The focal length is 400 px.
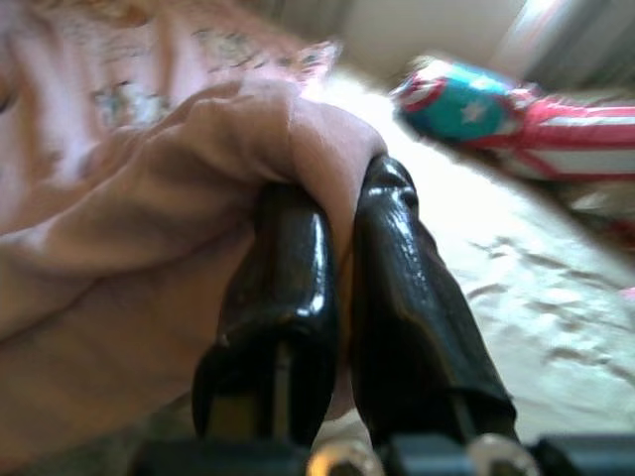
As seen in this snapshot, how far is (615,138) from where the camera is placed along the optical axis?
0.903 m

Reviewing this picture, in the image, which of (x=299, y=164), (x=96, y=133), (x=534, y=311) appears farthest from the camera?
(x=534, y=311)

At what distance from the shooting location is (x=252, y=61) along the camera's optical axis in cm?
109.2

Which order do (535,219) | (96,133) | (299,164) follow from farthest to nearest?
(535,219)
(96,133)
(299,164)

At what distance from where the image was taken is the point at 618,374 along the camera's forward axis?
0.657m

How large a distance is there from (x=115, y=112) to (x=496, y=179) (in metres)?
0.895

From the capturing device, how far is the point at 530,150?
103.7 centimetres

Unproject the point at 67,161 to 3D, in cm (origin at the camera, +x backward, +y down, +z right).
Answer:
(-50.5, -9.3, -31.7)

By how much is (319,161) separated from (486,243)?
0.838 metres

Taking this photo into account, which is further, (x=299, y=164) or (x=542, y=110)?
(x=542, y=110)

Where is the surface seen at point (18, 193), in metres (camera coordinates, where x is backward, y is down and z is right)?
(-0.448, -0.046, -0.337)

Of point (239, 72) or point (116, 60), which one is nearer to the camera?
point (116, 60)

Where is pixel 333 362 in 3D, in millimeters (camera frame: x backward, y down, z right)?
(-71, 23, 3)

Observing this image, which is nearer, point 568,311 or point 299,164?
point 299,164

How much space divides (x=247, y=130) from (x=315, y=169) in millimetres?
18

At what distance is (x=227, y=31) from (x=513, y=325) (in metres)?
1.103

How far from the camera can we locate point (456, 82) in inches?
42.04

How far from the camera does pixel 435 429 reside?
71 mm

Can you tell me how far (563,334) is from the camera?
0.696 meters

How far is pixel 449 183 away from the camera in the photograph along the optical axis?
3.115 feet

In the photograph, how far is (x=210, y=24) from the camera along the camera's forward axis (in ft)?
3.768

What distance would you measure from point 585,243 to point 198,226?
107.4 cm

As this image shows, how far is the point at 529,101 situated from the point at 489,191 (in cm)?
28.8
